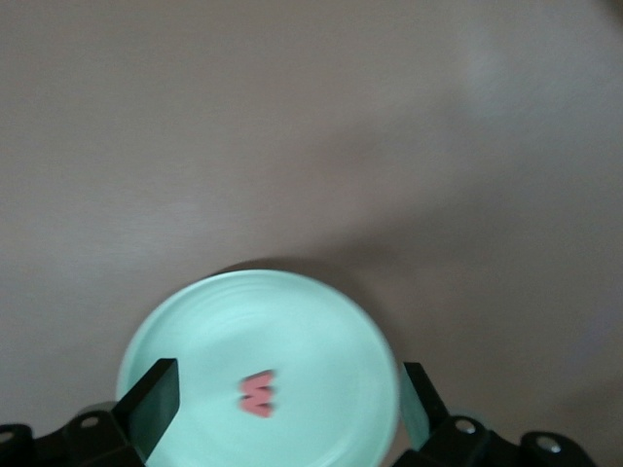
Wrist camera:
| the green plate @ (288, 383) L/R of the fingertips | Left. |
| distance camera to the green plate | 29.3 cm. |
